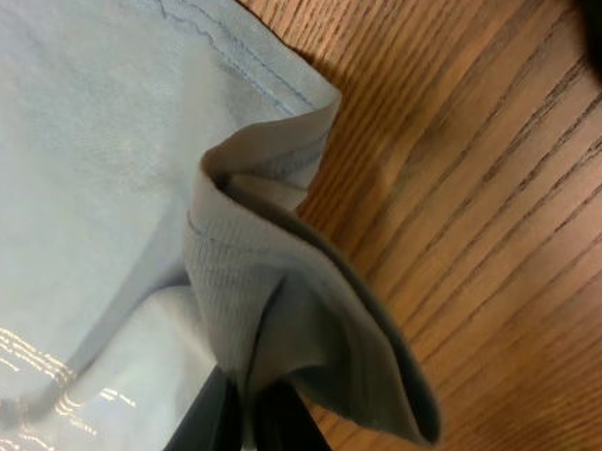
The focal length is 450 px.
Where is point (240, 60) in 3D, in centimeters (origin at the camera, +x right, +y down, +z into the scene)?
(-2.1, -5.6, 15.2)

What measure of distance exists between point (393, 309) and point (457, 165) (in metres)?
0.07

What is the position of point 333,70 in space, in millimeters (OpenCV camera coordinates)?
(10, -50, 149)

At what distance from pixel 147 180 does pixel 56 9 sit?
0.237 feet

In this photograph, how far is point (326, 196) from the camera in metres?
0.17

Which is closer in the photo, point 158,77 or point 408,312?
point 158,77

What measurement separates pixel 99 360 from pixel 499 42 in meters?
0.26

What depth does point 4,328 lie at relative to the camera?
27.0cm

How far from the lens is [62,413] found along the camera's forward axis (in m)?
0.30

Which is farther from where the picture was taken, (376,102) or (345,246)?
(345,246)

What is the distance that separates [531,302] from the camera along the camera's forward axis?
0.589 feet

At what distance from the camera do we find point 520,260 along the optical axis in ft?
0.56

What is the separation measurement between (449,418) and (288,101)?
0.17 m

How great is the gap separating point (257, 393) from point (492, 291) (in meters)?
0.13

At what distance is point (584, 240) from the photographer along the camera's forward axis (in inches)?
6.40

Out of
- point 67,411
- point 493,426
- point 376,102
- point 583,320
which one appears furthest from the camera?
point 67,411

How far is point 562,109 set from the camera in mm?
142

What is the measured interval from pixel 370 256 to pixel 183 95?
0.311 ft

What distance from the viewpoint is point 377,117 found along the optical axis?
154mm

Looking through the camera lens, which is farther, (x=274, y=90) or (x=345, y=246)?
(x=345, y=246)

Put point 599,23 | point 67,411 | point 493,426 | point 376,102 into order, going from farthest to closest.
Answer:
point 67,411, point 493,426, point 376,102, point 599,23

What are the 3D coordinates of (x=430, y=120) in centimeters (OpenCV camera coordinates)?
(4.1, -3.4, 15.1)

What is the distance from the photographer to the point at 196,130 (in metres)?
0.17
